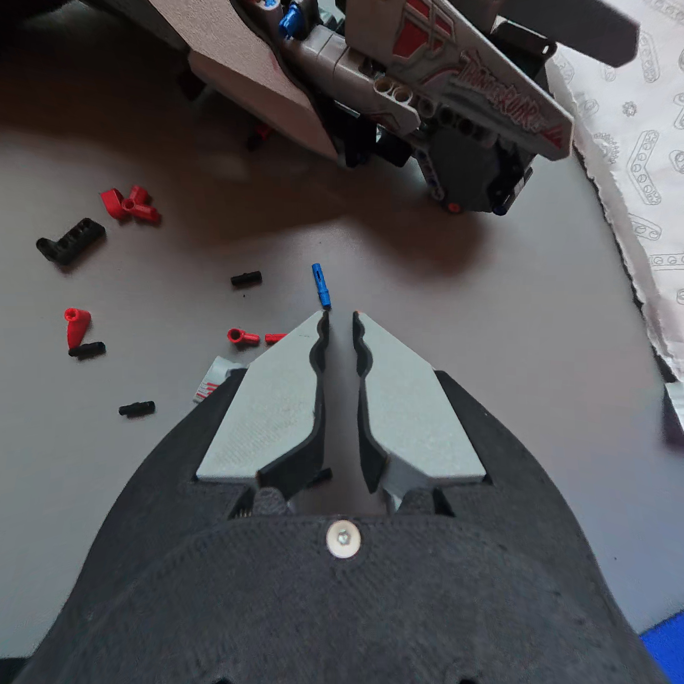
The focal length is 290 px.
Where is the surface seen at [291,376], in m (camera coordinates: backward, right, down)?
(-0.093, -0.016, 0.011)

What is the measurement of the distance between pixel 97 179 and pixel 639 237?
0.976ft

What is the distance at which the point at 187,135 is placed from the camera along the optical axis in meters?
0.167

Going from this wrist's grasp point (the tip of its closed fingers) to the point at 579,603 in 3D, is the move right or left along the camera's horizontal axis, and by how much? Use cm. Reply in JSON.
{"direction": "right", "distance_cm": 3.8}

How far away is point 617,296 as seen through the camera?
0.155m

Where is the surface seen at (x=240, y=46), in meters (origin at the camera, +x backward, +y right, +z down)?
(-0.102, -0.036, -0.105)

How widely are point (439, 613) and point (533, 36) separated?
0.527 ft

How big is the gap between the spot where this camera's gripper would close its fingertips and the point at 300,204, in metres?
0.069

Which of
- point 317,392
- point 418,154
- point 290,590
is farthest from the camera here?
point 418,154

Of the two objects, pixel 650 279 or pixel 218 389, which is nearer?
pixel 218 389

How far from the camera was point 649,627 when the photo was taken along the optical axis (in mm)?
141

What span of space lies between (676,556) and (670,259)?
0.489ft

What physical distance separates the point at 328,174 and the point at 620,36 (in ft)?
0.394

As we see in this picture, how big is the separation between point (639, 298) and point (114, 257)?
28.7 cm

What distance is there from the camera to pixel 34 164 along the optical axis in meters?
0.167

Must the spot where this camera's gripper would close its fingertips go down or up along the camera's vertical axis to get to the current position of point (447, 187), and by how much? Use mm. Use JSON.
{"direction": "up", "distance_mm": 62}

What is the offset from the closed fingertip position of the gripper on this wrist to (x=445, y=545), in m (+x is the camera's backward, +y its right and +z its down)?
(0.104, 0.018, 0.049)

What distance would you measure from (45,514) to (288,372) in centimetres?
17.0

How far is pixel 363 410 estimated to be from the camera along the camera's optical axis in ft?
0.267

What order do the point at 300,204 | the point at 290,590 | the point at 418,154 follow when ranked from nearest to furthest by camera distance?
the point at 290,590 < the point at 418,154 < the point at 300,204

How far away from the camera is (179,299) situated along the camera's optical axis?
0.159 metres

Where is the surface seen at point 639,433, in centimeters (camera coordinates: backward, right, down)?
(-14.9, 15.5, 4.8)

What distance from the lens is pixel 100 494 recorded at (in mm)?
151

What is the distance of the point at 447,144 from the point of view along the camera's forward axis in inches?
4.75

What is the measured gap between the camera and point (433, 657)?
3.8 cm

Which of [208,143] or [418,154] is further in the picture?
[208,143]

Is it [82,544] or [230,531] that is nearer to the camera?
[230,531]
